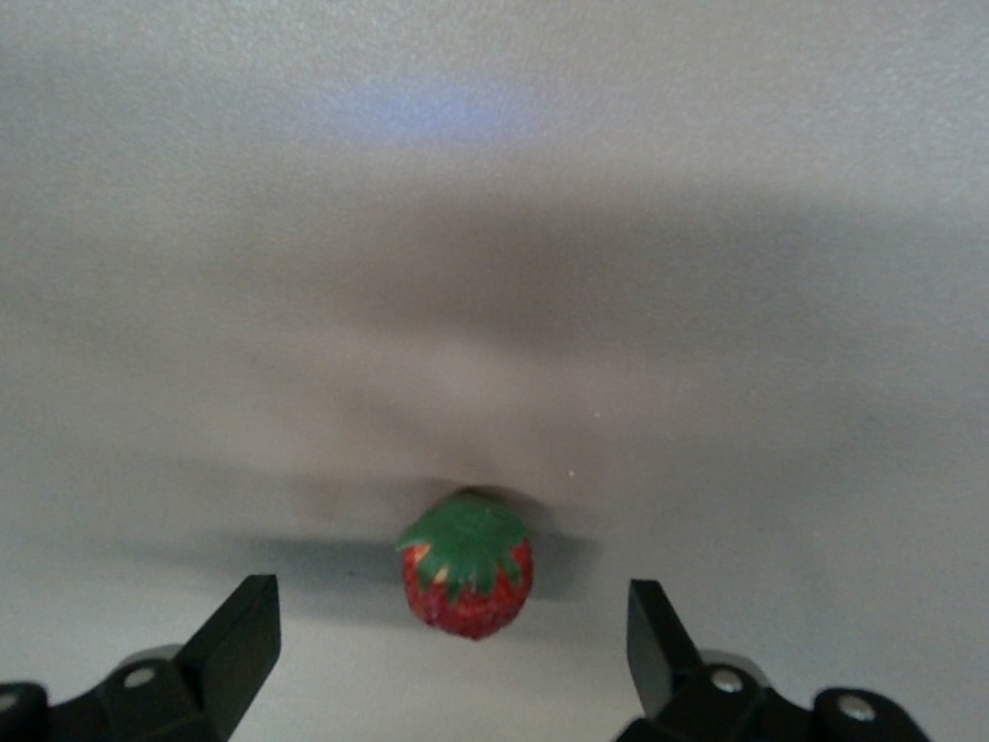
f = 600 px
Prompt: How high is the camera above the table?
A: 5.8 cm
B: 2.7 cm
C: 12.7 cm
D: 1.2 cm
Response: C

